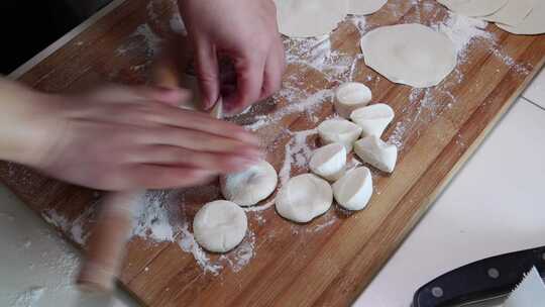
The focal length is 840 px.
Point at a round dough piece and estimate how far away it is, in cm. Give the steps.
Pixel: (410, 54)
Opposite edges: (361, 45), (455, 63)
Span in the image = √((455 - 361)² + (63 - 45)²) = 96 px
Actual span ≈ 8.8 cm
Depth = focal length · actual span / span in the image = 840 · 8.8 / 96 = 77.0 cm
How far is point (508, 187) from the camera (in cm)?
69.0
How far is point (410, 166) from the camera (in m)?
0.69
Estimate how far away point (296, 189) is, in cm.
67.5
